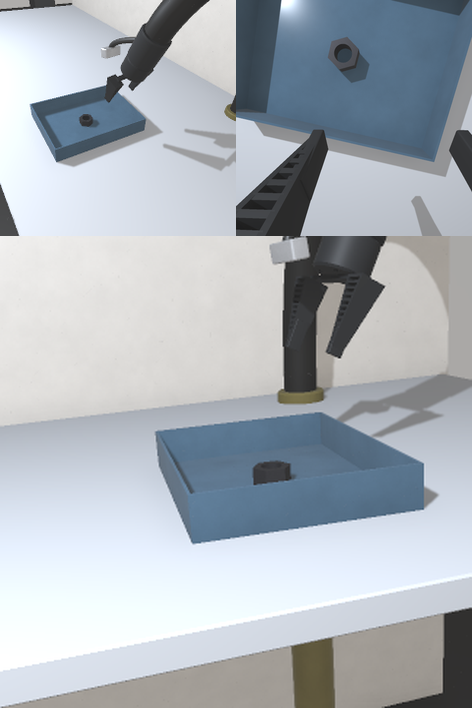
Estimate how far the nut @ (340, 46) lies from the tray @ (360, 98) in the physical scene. 80 millimeters
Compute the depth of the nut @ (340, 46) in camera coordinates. 220 millimeters
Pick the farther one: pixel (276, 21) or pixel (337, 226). Pixel (337, 226)
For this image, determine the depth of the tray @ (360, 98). 238 millimeters
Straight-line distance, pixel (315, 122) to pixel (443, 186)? 237 millimeters
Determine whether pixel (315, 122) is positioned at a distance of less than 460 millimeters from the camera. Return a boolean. True
